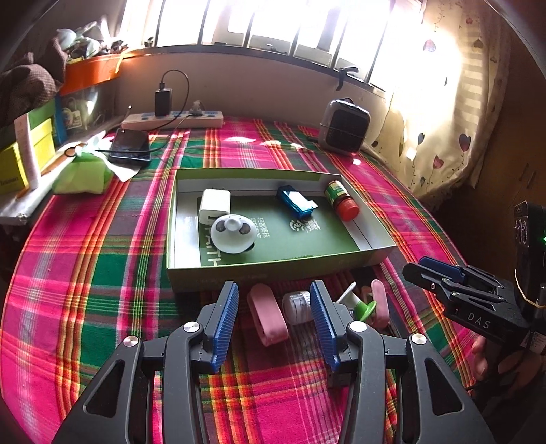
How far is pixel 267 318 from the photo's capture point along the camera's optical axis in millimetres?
145

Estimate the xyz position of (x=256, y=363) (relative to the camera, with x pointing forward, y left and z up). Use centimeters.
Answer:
(13.8, 1.2, -10.0)

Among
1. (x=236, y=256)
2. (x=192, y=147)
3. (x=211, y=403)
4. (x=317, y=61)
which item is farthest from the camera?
(x=317, y=61)

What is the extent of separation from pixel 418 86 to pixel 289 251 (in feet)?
2.49

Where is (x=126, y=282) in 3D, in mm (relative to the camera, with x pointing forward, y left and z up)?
(155, 134, -46)

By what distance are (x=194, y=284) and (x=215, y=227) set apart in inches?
2.54

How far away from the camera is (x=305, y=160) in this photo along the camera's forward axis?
0.41 meters

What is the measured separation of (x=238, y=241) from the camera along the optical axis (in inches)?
7.83

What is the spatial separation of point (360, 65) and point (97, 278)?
844 millimetres

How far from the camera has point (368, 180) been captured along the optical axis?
1.393 ft

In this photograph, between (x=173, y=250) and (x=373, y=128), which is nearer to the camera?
(x=173, y=250)

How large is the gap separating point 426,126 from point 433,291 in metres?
0.68

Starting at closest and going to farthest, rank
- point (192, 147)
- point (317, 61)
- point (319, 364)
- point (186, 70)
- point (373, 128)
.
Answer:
point (319, 364)
point (192, 147)
point (186, 70)
point (317, 61)
point (373, 128)

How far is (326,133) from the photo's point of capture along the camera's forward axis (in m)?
0.46

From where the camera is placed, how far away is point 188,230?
8.32 inches

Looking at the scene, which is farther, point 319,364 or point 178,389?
point 319,364

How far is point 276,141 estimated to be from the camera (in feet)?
1.44

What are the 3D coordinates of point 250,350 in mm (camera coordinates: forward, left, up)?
(145, 17, -92)

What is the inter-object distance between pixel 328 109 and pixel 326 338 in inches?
19.62

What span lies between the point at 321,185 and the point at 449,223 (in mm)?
943

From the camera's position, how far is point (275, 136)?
476 mm

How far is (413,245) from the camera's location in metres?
0.29

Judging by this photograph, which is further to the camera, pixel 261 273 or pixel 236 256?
pixel 236 256
